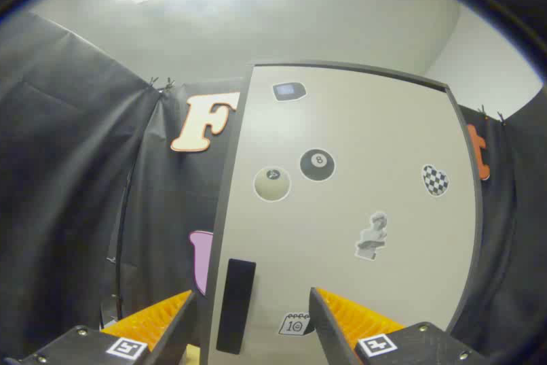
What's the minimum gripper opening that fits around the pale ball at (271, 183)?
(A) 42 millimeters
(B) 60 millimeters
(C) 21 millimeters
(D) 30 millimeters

A

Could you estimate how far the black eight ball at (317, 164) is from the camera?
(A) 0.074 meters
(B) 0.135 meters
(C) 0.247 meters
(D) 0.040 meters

C

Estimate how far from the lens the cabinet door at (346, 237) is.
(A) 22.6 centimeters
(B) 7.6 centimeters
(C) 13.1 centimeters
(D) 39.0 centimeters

A

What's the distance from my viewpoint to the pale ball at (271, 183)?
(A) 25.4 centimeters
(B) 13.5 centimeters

A

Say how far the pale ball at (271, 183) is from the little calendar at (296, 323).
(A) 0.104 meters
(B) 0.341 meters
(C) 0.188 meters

C

